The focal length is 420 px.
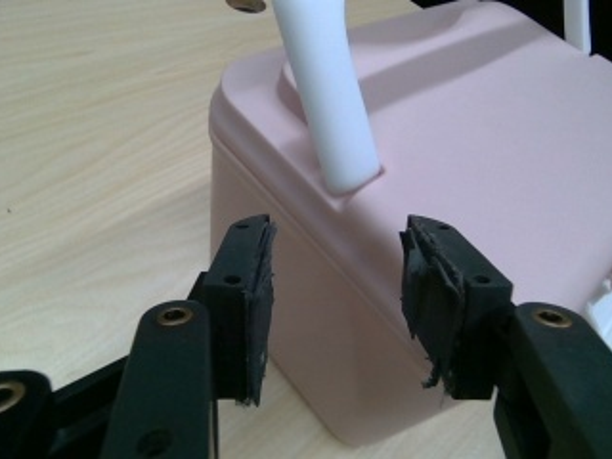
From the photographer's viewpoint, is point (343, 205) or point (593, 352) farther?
point (343, 205)

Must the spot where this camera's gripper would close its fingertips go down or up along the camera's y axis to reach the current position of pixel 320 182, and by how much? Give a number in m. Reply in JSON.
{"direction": "up", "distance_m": 0.023}

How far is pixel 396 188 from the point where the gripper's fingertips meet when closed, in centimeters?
3.7

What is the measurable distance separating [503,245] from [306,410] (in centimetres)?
16.2

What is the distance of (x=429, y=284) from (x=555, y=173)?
105 mm

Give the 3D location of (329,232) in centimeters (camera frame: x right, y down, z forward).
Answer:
(0.8, 0.1, 14.4)

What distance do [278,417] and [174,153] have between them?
0.213m

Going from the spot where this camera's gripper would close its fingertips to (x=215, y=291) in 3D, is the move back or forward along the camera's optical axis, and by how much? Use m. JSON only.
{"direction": "back", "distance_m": 0.038}

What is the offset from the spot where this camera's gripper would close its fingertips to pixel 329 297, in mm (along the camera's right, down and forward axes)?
(0, 19, 49)

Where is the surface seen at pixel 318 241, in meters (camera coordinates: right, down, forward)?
(0.004, 0.004, 0.150)

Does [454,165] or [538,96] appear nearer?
[454,165]

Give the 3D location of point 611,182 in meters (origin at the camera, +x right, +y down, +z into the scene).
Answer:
(0.119, -0.018, 0.161)

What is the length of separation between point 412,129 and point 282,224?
0.061 metres

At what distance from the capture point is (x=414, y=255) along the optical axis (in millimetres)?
95

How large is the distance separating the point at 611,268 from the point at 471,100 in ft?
0.274

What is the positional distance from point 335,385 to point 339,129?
0.414ft

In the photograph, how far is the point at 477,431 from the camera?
0.811 feet

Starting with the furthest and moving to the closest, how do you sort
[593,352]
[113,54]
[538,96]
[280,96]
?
1. [113,54]
2. [538,96]
3. [280,96]
4. [593,352]

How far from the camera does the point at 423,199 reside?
130 millimetres

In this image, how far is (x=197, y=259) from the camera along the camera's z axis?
0.277m

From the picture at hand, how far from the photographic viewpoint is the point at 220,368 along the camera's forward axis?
78 mm

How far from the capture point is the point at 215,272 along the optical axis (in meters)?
0.080

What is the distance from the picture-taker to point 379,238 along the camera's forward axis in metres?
0.131

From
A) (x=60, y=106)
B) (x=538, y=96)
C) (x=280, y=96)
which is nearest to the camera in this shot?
(x=280, y=96)

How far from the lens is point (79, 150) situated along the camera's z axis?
0.312m

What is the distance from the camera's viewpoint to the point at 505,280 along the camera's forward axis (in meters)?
0.074

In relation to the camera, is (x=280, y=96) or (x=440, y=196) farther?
(x=280, y=96)
